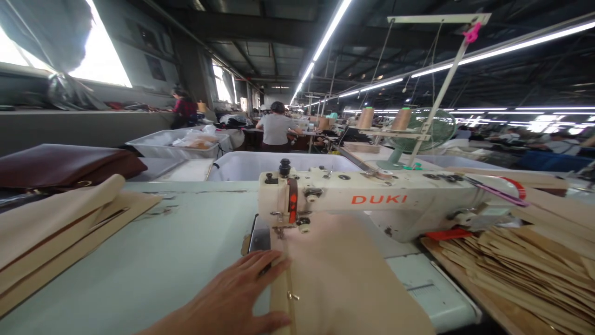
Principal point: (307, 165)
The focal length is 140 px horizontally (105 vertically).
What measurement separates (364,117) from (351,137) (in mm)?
966

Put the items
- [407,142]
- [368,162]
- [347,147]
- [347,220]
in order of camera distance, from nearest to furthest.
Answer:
[347,220], [407,142], [368,162], [347,147]

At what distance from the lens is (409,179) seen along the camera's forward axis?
0.927ft

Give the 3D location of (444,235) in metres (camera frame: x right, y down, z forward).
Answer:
(0.303, 0.204, 0.317)

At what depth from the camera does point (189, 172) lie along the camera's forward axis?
2.201 ft

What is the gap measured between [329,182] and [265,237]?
0.243 meters

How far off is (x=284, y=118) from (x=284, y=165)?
67.91 inches

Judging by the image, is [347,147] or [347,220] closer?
[347,220]

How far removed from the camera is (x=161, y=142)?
1.479 metres

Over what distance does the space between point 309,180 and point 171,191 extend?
523 mm

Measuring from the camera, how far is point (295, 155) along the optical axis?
1.353m

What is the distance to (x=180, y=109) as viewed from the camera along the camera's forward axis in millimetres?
3086

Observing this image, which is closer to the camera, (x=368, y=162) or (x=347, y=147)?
(x=368, y=162)

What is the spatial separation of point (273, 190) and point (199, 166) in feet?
2.382

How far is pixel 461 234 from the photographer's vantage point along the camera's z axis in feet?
1.079

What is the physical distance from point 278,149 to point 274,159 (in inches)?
28.92

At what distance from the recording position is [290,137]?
2273mm

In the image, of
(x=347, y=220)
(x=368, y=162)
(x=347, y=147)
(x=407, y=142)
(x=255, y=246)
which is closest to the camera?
(x=255, y=246)

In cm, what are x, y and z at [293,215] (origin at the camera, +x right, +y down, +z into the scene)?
(-2.0, 8.9, 19.7)

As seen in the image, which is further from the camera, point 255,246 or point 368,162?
point 368,162

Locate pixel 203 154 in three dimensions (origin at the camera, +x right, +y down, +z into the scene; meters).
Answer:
(-0.942, -0.143, 1.297)

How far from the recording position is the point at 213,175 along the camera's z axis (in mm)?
797

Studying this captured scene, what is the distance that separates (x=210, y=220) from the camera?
0.365 m
